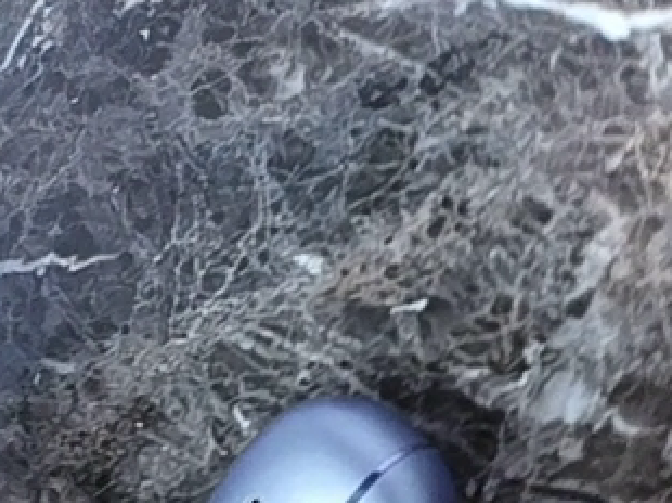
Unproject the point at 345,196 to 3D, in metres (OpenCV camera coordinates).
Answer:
(0.002, -0.013, 0.177)

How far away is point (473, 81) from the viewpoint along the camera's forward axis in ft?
0.550

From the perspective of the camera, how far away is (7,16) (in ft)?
0.990

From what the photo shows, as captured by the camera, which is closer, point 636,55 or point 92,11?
point 636,55

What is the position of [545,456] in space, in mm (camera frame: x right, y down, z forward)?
(40, 39, 135)

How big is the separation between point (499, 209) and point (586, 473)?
0.058 metres

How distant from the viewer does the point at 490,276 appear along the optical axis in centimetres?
15.2

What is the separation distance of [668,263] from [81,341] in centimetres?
16.3

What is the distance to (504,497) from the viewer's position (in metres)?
0.137

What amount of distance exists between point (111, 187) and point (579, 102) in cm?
14.1

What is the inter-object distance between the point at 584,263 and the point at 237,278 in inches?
3.42

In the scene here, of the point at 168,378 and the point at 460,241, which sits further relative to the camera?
the point at 168,378

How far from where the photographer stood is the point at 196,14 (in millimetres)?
227

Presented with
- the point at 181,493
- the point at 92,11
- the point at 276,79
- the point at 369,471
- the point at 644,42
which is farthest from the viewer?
the point at 92,11

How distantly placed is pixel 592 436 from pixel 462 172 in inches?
2.53

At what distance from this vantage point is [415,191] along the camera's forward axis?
0.548ft

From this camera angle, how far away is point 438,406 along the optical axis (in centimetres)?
15.0

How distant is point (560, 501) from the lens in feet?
0.429

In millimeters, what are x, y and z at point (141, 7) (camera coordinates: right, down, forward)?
(-68, -85, 245)

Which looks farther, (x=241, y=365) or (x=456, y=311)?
(x=241, y=365)

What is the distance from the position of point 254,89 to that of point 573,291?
0.350 ft

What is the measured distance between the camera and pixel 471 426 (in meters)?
0.145

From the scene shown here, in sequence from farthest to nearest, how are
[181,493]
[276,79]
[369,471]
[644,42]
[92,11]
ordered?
[92,11], [276,79], [181,493], [644,42], [369,471]
